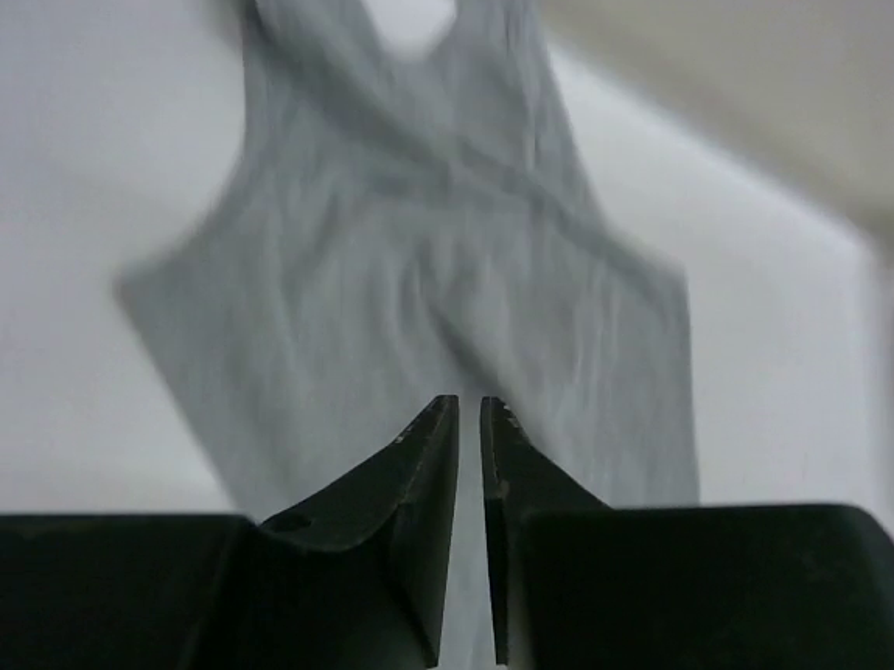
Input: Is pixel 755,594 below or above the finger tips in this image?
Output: below
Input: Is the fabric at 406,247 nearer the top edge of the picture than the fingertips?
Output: yes
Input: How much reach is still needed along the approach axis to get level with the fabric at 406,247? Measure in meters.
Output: approximately 0.167 metres
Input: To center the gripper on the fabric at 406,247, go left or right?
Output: left
